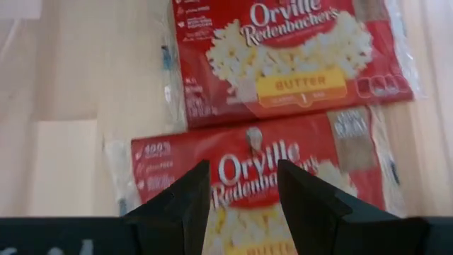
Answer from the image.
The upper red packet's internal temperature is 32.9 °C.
gripper pushed 3cm where it points... still short of the bag at <262, 173>?

Yes.

Right or left: which way to slide the gripper toward the bag at <262, 173>?

right

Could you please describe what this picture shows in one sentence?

Two red packets of Orville Redenbacher's popcorn in clear wrappers lie on a pale surface, with the dark fingers of a gripper in front of the lower one.

Up or down, and how much, to bring the fingers in line with the bag at <262, 173> in the wrist camera picture? Give it in centimeters. A rough figure will do.

3 down

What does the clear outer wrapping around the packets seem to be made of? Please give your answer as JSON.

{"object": "clear outer wrapping", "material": "plastic"}

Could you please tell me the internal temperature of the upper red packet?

It is 32.9 °C.

